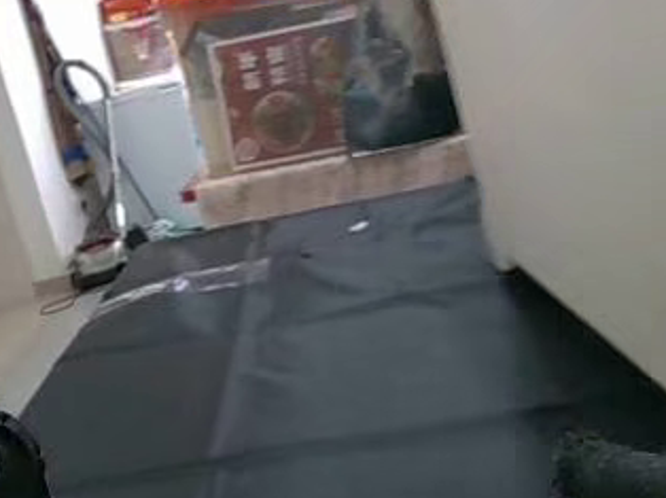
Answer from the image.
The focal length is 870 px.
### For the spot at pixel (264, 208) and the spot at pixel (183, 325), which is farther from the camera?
the spot at pixel (264, 208)

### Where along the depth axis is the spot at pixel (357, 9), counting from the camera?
1.22 m

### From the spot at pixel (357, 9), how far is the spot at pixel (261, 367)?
0.81 m

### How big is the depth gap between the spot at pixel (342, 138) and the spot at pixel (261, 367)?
0.73 m

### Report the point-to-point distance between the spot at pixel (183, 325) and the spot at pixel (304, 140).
0.67 m

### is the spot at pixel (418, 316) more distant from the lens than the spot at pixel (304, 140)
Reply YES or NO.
NO

